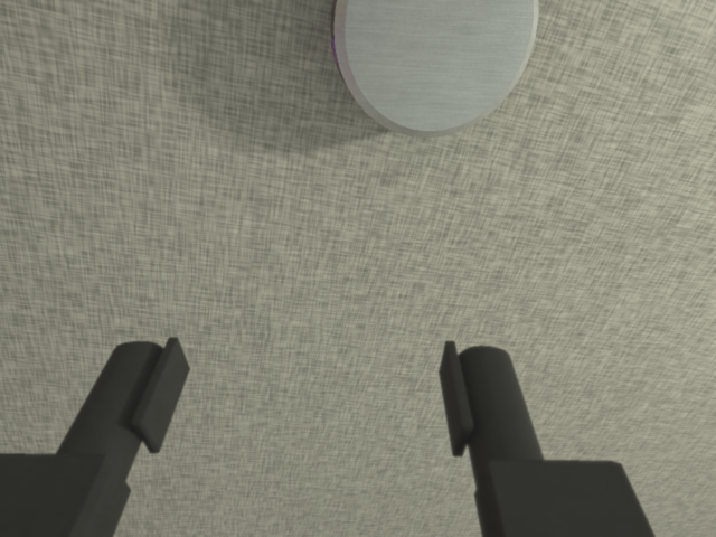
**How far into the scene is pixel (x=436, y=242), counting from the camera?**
About 260 millimeters

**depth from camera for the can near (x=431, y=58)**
About 176 millimeters

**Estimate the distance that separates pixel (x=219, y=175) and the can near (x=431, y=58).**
About 120 millimeters

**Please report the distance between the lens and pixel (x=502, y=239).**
About 264 millimeters

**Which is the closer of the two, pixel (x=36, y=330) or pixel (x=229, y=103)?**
Pixel (x=229, y=103)

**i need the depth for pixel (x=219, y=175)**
About 225 millimeters

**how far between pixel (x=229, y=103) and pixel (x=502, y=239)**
About 174 millimeters

